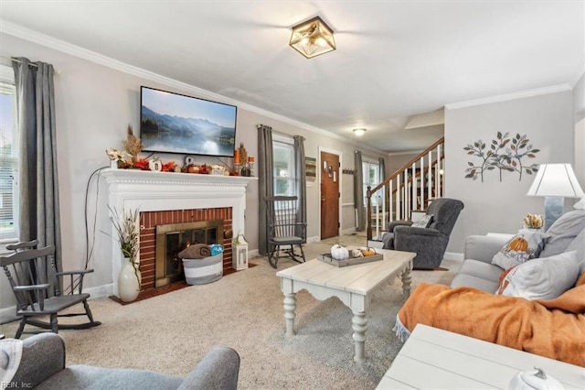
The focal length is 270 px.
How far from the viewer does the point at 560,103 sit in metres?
3.48

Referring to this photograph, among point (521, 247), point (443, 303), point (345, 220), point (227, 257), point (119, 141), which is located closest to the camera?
point (443, 303)

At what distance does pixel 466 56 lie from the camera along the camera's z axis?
271 centimetres

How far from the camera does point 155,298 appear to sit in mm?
2738

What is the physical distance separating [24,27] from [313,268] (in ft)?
10.2

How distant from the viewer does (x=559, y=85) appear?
11.3 feet

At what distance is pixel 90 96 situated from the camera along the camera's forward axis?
2.73m

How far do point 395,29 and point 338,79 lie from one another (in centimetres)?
107

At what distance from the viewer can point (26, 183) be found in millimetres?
2283

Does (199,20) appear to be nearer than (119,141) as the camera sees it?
Yes

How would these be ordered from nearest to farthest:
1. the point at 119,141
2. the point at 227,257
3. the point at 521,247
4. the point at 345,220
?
1. the point at 521,247
2. the point at 119,141
3. the point at 227,257
4. the point at 345,220

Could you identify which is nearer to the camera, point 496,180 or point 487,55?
point 487,55

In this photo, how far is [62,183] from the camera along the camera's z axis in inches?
101

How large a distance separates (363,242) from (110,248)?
4501mm

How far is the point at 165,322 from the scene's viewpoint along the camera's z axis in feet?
7.32

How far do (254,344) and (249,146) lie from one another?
3085 mm

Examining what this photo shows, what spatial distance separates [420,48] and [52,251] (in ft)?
11.8

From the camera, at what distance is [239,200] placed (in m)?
3.98

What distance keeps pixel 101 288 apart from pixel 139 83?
7.40ft

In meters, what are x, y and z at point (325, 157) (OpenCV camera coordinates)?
(0.75, -0.84, 6.16)

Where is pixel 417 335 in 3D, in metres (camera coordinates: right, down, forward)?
(0.47, 0.53, 1.02)

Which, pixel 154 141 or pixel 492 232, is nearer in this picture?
pixel 154 141

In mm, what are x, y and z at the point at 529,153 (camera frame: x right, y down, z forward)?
(3190, -559, 3674)
